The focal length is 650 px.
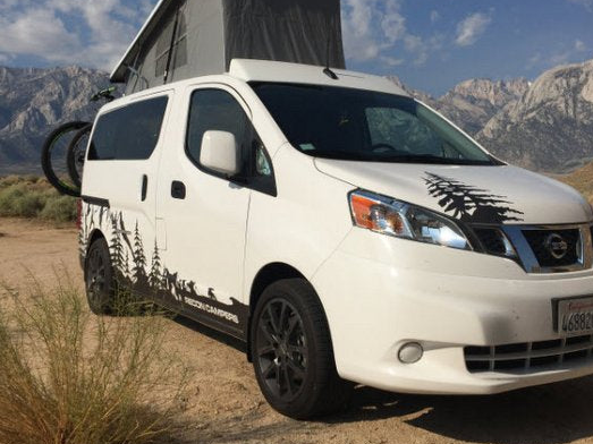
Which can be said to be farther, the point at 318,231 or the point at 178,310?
the point at 178,310

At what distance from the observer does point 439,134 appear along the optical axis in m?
4.44

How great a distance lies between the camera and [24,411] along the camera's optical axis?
2.83 metres

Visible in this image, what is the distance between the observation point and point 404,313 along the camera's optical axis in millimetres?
2970

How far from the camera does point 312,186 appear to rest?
340 cm

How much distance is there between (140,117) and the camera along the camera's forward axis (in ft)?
17.8

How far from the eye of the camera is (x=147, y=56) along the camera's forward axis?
32.6 feet

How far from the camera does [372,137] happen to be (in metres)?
4.23

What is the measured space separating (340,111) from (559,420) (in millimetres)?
2286

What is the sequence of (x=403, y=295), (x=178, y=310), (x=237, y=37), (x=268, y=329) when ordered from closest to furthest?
(x=403, y=295), (x=268, y=329), (x=178, y=310), (x=237, y=37)

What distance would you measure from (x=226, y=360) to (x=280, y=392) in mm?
1156

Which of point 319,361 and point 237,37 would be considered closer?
point 319,361

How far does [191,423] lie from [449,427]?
4.55 ft

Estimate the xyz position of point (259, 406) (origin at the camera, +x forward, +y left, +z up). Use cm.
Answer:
(375, 21, -105)

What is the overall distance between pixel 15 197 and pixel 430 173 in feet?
60.5

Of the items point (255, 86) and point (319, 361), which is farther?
point (255, 86)

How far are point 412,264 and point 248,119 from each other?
1529mm

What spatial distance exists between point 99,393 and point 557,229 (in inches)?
91.9

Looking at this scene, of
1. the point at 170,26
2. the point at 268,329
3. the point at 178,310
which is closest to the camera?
the point at 268,329

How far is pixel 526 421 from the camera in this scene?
3.63m

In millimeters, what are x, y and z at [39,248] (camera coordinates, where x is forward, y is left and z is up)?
(11571, 4558, -467)

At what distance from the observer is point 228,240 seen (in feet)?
12.9

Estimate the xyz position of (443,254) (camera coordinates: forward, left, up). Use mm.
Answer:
(3025, -689, -150)
